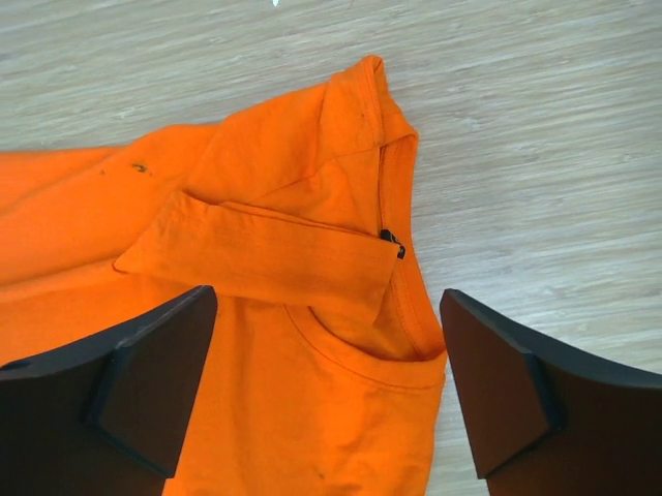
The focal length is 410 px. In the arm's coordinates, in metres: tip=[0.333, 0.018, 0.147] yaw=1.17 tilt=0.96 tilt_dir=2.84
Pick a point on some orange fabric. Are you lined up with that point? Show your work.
Orange fabric: pixel (265, 206)
Where the gripper would land, going straight down: (353, 289)
Offset right in the picture ≈ -0.058 m
Offset up in the picture ≈ 0.056 m
Picture right, in the arm's axes = (cos(yaw), sin(yaw)) = (cos(1.17), sin(1.17)) = (0.390, 0.921)
Picture up, in the arm's axes = (-sin(yaw), cos(yaw)) = (-0.921, 0.390)
Move = offset right * picture right + offset up * picture up = -0.058 * (0.390, 0.921) + 0.056 * (-0.921, 0.390) = (-0.074, -0.032) m
Goal = tip + move = (0.333, 0.018) + (-0.074, -0.032) = (0.259, -0.014) m
Distance to move = sqrt((-0.074)^2 + (-0.032)^2) = 0.081 m
Lined up (within 0.02 m)? 0.081 >= 0.02, so no
